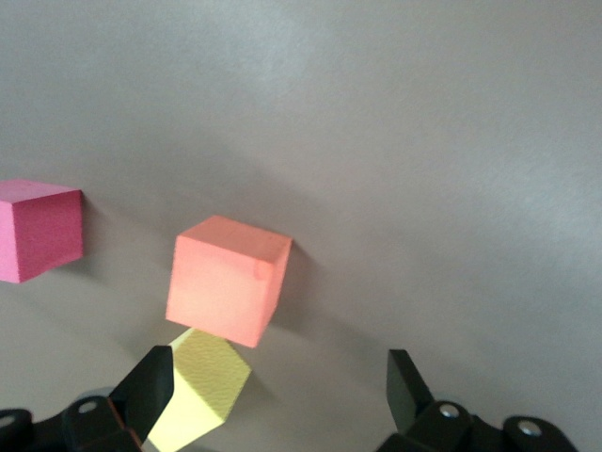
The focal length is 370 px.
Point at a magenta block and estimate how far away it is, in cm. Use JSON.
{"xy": [37, 230], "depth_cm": 26.1}
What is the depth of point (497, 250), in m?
0.247
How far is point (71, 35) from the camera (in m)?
0.263
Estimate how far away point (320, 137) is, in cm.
25.0
